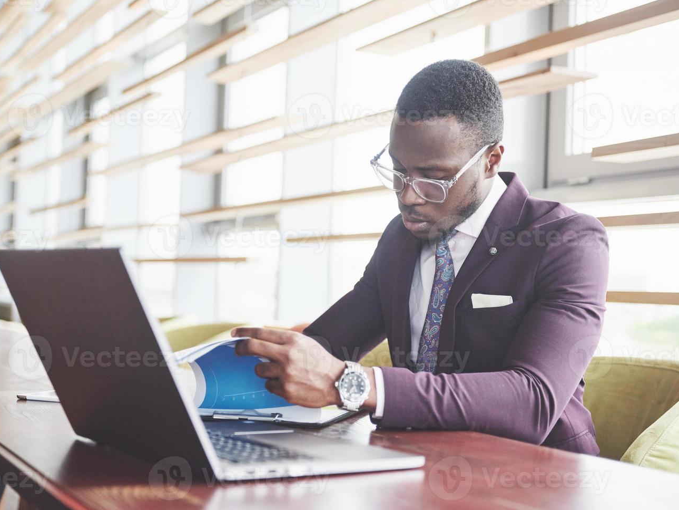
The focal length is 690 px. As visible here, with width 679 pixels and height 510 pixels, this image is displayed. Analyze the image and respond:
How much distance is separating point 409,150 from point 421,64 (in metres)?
1.84

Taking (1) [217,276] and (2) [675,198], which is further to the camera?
(1) [217,276]

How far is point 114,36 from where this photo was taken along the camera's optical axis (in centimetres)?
359

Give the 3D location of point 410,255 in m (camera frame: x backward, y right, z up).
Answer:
(-1.53, 0.16, 0.00)

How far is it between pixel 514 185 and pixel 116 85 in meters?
4.78

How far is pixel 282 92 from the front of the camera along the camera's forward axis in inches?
157

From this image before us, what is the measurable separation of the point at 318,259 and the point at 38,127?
406 cm

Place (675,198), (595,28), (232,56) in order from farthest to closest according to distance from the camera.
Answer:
1. (232,56)
2. (675,198)
3. (595,28)

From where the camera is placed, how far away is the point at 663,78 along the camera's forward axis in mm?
2190

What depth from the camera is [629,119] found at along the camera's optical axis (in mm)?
2265

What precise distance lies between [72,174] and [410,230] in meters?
5.67

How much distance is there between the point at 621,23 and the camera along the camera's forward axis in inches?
61.0

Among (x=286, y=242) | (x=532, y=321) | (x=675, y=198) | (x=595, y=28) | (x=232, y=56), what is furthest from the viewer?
(x=232, y=56)

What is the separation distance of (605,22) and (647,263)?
36.5 inches

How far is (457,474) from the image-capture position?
770 mm

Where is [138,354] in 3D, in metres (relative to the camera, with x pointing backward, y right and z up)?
(-0.72, -0.21, -0.10)

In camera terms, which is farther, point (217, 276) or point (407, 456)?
point (217, 276)

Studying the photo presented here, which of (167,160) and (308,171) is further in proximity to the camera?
(167,160)

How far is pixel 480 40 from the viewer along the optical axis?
2762 mm

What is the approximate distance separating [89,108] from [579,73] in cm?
540

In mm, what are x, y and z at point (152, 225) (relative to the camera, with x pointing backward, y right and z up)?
(-3927, -1068, 165)

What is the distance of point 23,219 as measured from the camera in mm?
6769

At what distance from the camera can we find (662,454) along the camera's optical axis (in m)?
1.10
